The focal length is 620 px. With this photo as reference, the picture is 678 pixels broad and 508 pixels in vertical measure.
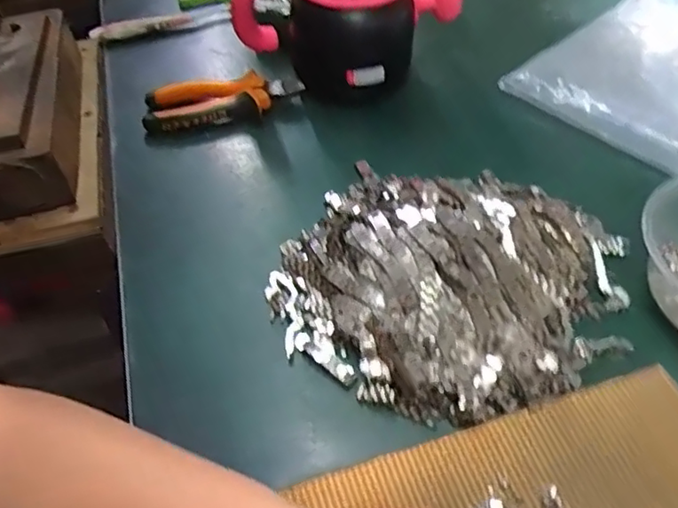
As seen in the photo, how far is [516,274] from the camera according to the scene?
0.40 metres

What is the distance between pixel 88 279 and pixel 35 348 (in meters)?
0.10

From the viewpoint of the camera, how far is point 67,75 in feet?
1.93

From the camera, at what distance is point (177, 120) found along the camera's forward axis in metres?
0.57

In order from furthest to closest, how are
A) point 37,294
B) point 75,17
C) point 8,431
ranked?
point 75,17, point 37,294, point 8,431

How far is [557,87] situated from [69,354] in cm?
53.9

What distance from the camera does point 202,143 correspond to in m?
0.58

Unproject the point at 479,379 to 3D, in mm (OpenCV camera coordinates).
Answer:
(86, 77, 377)

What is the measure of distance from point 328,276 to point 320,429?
104 millimetres

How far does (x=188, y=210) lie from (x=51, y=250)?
0.408 ft

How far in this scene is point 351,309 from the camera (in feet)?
1.36

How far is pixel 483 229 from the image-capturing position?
0.41 meters

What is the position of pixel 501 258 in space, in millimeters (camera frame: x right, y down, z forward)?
(105, 3, 398)

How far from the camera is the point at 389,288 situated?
406mm

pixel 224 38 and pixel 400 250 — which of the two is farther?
pixel 224 38

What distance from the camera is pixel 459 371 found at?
1.255ft

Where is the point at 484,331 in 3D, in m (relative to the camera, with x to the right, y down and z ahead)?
(0.090, 0.048, 0.380)

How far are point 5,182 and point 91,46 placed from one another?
25.4 cm

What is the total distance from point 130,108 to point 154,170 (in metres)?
0.07

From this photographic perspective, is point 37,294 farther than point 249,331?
Yes

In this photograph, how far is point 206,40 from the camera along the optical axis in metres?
0.69

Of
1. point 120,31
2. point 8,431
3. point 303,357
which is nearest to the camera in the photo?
point 8,431

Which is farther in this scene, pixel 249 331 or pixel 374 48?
pixel 374 48
